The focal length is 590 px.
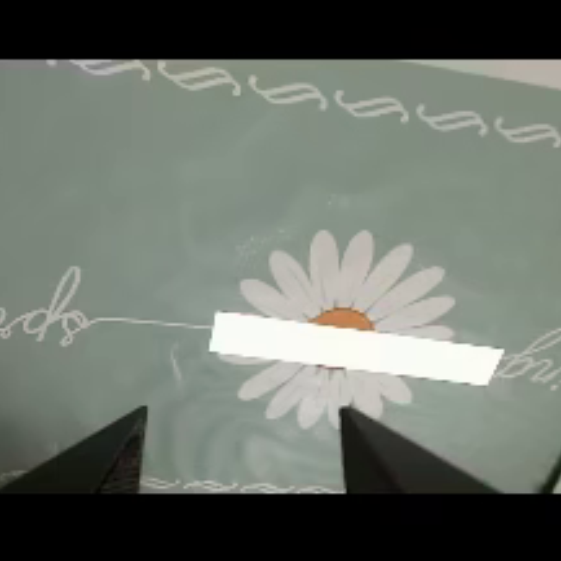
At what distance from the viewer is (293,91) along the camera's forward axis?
243 mm

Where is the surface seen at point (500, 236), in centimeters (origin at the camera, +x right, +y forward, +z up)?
(10.6, 29.8, 2.1)

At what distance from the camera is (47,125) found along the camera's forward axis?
23.1 cm

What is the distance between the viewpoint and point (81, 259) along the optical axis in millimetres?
262

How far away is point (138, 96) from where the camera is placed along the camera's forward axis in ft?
0.763

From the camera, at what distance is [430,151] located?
0.268 m

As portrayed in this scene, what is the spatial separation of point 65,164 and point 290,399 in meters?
0.174

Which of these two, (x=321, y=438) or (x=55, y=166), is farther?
(x=321, y=438)

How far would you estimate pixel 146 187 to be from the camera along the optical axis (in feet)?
0.826

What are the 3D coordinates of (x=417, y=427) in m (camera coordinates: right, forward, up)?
(0.082, 0.359, -0.089)

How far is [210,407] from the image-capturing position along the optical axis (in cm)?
32.3

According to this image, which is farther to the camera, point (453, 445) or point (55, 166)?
point (453, 445)

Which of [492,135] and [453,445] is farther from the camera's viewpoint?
[453,445]

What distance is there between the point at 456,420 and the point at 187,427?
16.1 cm

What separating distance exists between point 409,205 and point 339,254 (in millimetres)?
39

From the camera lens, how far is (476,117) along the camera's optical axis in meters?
0.264

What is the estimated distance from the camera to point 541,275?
0.314 metres

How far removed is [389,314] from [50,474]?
0.687 feet

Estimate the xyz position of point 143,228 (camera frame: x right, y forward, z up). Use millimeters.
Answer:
(-61, 261, 23)

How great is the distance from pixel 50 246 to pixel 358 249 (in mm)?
142

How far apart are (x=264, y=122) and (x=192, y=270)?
75mm
